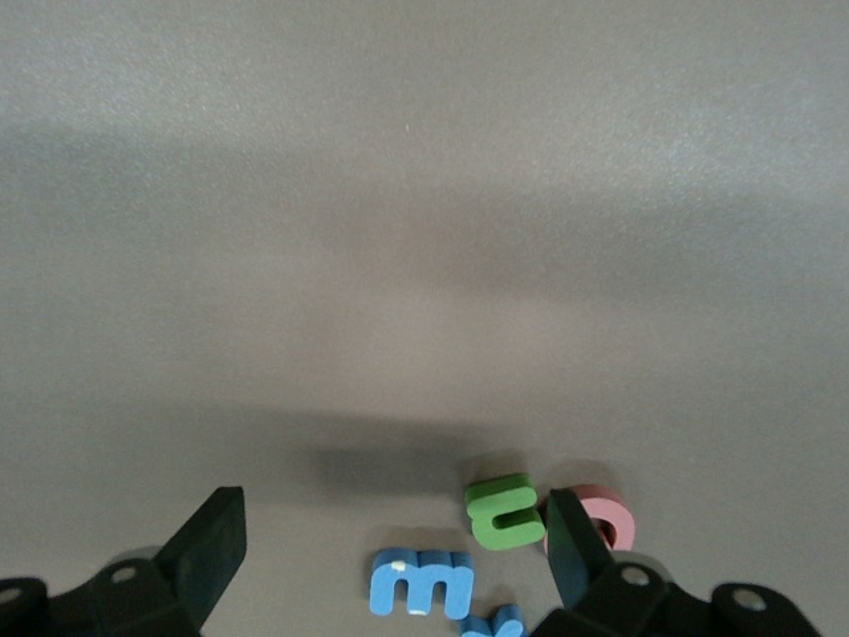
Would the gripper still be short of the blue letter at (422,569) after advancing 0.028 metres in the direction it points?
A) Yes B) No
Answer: B
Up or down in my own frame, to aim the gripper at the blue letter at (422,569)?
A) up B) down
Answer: B
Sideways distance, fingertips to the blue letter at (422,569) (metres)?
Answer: Right by 0.008 metres
